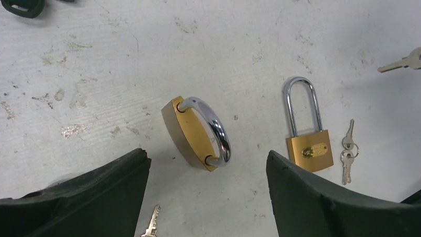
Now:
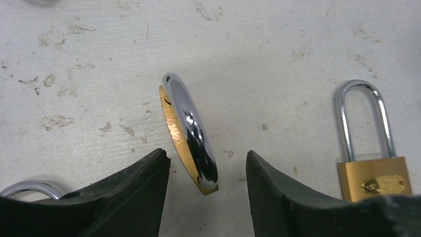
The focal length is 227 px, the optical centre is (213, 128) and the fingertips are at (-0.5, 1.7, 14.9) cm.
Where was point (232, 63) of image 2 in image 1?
[208, 69]
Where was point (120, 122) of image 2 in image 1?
[126, 125]
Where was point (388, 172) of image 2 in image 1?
[317, 141]
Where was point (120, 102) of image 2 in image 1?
[124, 108]
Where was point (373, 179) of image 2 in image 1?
[309, 147]
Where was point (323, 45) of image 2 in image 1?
[274, 49]
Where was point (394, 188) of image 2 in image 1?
[321, 151]
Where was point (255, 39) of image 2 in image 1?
[224, 48]
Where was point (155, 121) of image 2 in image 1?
[154, 121]
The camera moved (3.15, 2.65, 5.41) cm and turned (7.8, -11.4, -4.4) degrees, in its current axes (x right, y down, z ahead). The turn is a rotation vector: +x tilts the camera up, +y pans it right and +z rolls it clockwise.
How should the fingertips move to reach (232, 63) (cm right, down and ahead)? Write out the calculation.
Same point in image 1: (208, 69)
Lens distortion: small
Without the rotation = (208, 69) rotated by (-7.8, 11.4, 4.4) degrees = (257, 102)
Parallax in y = 102 - 63 = 39 px
Pixels from centre = 102 - 128 = -26 px
Depth = (focal length · move down - pixels from centre · move ahead) / parallax = (227 · 2.65 - (-26) · 5.41) / 39 = (601.55 - (-140.66)) / 39 = 742.21 / 39 = 19.0 cm
Right of the camera = (x - centre x) · depth / focal length = (232 - 213) · 19.0 / 227 = 1.6 cm
Down from the camera = (y - centre y) · depth / focal length = (63 - 128) · 19.0 / 227 = -5.4 cm
From the fingertips = (right, down, depth) - fingertips = (1.6, -5.4, 19.0) - (-0.5, 1.7, 14.9) = (2.1, -7.1, 4.1) cm
Is that point where the fingertips would close? no
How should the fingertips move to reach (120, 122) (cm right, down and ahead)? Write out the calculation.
Same point in image 1: (126, 125)
Lens distortion: small
Without the rotation = (126, 125) rotated by (-7.8, 11.4, 4.4) degrees = (174, 151)
Parallax in x = 174 - 120 = 54 px
Pixels from centre = 174 - 213 = -39 px
Depth = (focal length · move right - pixels from centre · move ahead) / parallax = (227 · 3.15 - (-39) · 5.41) / 54 = (715.05 - (-210.99)) / 54 = 926.04 / 54 = 17.1 cm
Right of the camera = (x - centre x) · depth / focal length = (120 - 213) · 17.1 / 227 = -7.0 cm
Down from the camera = (y - centre y) · depth / focal length = (122 - 128) · 17.1 / 227 = -0.5 cm
From the fingertips = (right, down, depth) - fingertips = (-7.0, -0.5, 17.1) - (-0.5, 1.7, 14.9) = (-6.5, -2.2, 2.2) cm
Is that point where the fingertips would close? no
